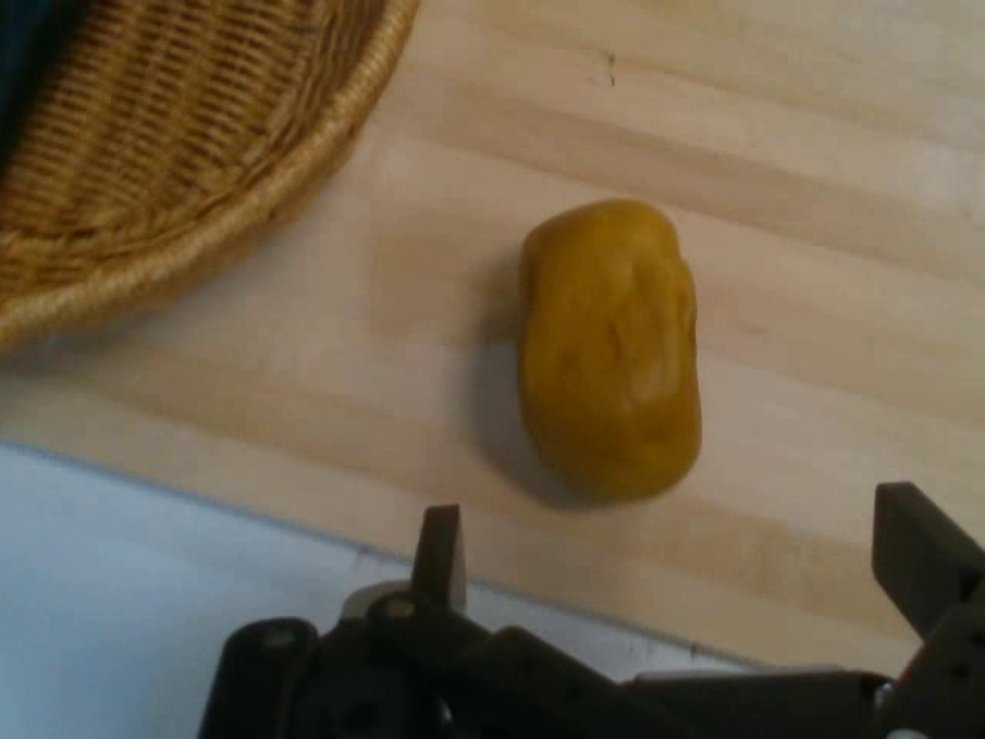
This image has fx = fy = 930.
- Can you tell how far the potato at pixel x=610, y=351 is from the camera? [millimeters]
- 247 mm.
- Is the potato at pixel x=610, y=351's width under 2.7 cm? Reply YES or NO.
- NO.
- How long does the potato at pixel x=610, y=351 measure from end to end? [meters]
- 0.085 m.
